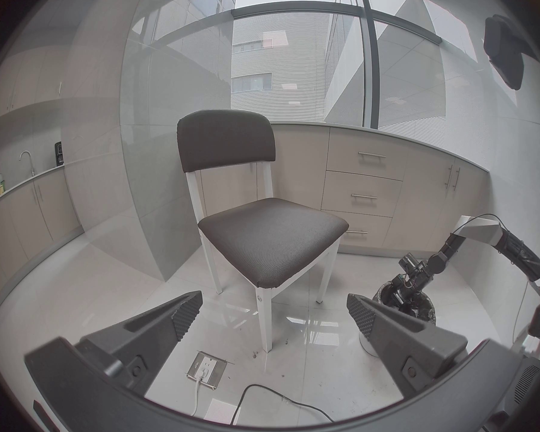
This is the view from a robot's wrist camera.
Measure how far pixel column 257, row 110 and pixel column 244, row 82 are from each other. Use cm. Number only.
30.3

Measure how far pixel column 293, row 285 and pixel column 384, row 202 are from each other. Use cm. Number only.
69.7

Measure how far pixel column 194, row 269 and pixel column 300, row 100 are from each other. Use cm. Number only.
148.7

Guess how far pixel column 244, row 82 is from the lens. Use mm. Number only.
1114

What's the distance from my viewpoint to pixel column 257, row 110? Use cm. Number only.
120.9

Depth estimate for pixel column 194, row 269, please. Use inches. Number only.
33.8

